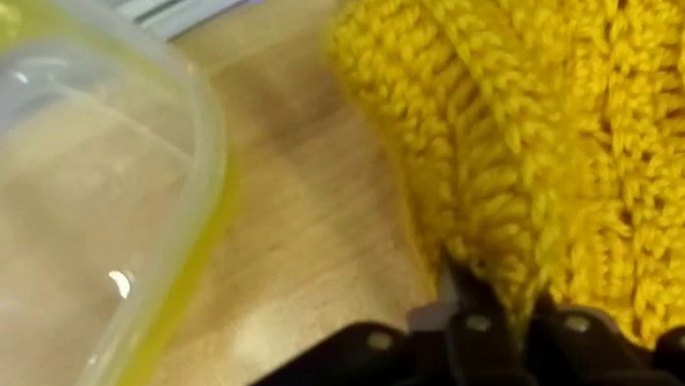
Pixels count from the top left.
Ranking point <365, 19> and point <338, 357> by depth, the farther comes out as point <365, 19>.
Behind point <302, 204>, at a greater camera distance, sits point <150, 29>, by 8 centimeters.
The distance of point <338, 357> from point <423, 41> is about 8 centimeters.
